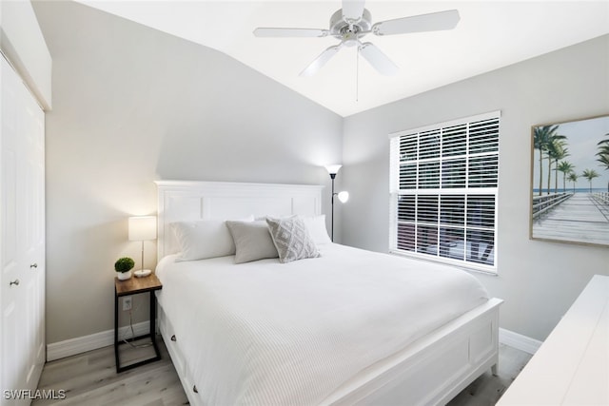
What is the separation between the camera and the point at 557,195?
7.48ft

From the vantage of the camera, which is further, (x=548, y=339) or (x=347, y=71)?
(x=347, y=71)

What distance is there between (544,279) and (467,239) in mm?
703

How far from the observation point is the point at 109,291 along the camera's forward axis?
2580mm

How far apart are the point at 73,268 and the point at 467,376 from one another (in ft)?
10.3

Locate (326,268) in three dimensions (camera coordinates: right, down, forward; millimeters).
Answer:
(173, 508, 2170)

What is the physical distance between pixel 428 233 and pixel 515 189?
1.01 m

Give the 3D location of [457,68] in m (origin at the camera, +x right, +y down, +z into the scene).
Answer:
(1.49, -1.31, 2.73)

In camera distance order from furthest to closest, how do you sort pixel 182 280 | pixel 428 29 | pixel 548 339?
pixel 182 280 > pixel 428 29 > pixel 548 339

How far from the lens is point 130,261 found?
2.46 meters

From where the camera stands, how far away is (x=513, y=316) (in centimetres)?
255

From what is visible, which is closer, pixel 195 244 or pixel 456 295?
pixel 456 295

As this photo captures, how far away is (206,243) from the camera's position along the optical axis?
2518mm

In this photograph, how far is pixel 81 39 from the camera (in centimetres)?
238

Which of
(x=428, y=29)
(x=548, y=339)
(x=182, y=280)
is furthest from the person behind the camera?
(x=182, y=280)

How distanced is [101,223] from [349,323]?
7.84 ft

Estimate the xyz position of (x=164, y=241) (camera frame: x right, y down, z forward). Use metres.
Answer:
(-1.37, 0.38, 2.74)

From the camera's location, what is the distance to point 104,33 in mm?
2471

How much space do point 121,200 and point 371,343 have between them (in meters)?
2.47

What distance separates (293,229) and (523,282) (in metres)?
2.10

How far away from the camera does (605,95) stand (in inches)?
81.6

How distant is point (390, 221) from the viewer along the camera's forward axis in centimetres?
361

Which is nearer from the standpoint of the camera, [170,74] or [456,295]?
[456,295]
